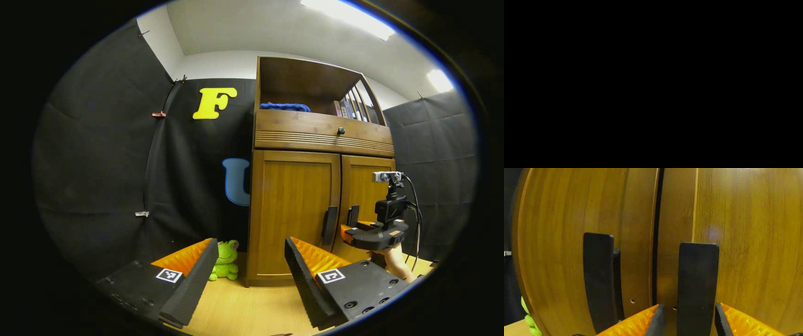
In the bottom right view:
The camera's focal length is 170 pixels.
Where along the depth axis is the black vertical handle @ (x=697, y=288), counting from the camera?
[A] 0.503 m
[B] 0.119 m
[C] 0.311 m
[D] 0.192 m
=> B
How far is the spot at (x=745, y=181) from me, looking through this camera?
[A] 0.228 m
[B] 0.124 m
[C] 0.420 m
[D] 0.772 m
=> B
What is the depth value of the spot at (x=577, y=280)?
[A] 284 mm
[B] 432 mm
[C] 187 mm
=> C
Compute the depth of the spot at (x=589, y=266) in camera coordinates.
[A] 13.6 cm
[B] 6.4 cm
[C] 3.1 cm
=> A
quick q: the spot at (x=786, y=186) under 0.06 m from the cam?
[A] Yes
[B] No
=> B
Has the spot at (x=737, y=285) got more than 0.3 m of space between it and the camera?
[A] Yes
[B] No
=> B
